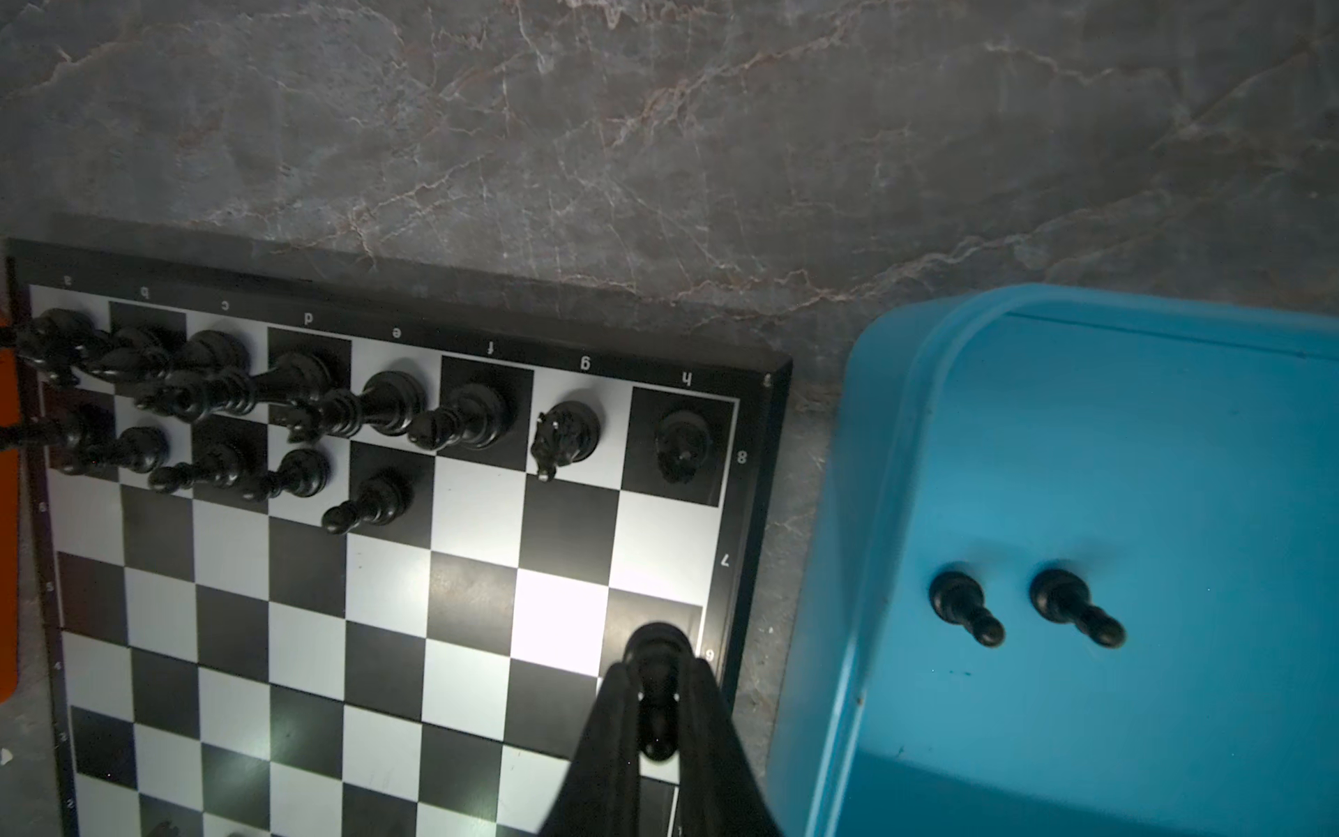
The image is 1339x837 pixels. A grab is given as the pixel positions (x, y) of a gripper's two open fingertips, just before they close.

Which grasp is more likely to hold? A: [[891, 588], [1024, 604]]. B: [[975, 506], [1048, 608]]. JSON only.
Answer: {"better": "A", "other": "misses"}

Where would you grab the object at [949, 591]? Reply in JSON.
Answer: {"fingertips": [[911, 539], [1008, 651]]}

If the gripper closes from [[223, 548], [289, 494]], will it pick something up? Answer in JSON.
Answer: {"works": false, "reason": "misses"}

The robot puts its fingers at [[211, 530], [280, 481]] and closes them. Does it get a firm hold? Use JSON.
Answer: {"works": false, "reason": "slips"}

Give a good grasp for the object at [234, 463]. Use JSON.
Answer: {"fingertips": [[190, 493], [240, 434]]}

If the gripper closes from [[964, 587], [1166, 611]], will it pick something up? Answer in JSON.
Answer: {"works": false, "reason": "blocked"}

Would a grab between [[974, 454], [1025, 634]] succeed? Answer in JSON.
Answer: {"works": false, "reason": "slips"}

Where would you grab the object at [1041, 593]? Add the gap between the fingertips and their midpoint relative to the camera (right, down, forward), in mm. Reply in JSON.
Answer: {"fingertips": [[1043, 506], [1082, 688]], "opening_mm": 57, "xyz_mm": [126, 53, 145]}

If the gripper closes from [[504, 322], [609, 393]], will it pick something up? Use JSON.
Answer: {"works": false, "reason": "slips"}

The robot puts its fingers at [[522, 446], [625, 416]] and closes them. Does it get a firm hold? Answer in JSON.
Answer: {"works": true}

